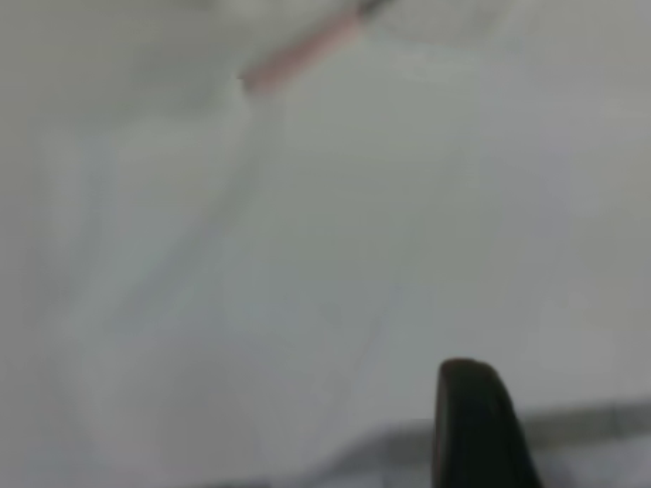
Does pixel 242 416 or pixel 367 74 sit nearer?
pixel 367 74

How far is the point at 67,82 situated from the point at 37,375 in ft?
0.473

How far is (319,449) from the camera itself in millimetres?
476

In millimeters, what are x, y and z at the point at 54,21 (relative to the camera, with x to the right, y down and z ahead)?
(-115, -94, 366)

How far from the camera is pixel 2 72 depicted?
0.368 metres

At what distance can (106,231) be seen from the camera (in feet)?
1.326

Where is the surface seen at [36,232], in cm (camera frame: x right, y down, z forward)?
(-13.3, -0.5, 39.6)

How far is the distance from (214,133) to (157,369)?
12.5cm

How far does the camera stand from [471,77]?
0.421 metres

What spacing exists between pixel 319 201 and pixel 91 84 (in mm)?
120

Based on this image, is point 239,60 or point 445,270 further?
point 445,270

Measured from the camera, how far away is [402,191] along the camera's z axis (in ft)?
1.423

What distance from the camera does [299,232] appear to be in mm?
428

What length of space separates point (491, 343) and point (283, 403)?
4.67 inches

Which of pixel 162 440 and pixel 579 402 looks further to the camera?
pixel 579 402

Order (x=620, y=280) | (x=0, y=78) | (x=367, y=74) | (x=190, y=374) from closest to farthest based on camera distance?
1. (x=0, y=78)
2. (x=367, y=74)
3. (x=190, y=374)
4. (x=620, y=280)

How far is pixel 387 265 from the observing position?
44.6 centimetres

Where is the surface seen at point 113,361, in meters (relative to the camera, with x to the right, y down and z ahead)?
(-0.104, 0.058, 0.429)

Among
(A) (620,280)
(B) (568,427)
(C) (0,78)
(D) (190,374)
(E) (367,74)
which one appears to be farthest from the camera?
(B) (568,427)

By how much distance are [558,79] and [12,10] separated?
0.257 metres

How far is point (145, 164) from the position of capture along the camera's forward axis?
15.64 inches

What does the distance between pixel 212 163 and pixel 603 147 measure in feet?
0.664

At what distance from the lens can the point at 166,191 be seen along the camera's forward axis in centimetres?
40.4
